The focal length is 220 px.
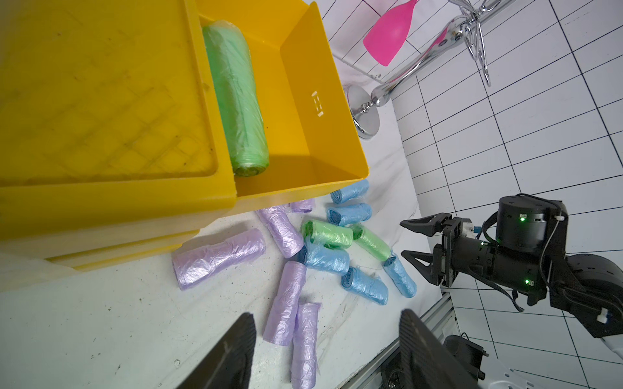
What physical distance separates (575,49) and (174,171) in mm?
830

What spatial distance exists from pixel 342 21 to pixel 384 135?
0.314 meters

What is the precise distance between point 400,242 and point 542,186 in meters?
0.372

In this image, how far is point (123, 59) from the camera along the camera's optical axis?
3.70 inches

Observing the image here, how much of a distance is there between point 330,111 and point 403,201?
1.716 ft

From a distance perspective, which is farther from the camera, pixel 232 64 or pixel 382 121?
pixel 382 121

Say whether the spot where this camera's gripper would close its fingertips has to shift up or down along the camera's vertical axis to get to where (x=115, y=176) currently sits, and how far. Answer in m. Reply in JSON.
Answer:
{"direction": "up", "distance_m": 0.057}

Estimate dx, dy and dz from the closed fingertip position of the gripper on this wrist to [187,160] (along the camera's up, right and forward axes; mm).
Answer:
(66, -62, 5)

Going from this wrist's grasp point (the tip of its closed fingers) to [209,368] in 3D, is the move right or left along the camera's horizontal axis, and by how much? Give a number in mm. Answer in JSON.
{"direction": "left", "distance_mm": 34}

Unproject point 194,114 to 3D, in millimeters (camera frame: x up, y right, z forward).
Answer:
(38, -63, 108)

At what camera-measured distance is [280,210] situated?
1.151ft

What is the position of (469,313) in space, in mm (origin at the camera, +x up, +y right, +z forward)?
(-343, 456, 677)

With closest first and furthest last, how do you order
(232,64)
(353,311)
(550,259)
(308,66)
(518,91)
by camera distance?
1. (232,64)
2. (308,66)
3. (550,259)
4. (353,311)
5. (518,91)

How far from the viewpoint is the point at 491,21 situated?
0.621m

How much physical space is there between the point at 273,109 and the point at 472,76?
0.703 metres

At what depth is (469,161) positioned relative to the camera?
0.671 metres

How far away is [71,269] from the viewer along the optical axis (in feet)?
0.693

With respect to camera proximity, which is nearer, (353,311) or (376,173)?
(353,311)

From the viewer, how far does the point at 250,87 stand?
175 millimetres

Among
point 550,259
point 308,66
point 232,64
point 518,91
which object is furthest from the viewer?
point 518,91

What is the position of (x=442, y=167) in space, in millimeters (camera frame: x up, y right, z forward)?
(87, 401, 732)

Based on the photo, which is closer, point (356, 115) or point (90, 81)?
point (90, 81)

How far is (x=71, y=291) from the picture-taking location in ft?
0.683

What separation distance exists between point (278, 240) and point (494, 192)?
0.633 m

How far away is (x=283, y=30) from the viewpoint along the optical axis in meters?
0.250

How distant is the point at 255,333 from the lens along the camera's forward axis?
9.9cm

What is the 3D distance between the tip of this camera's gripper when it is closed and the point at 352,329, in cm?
38.7
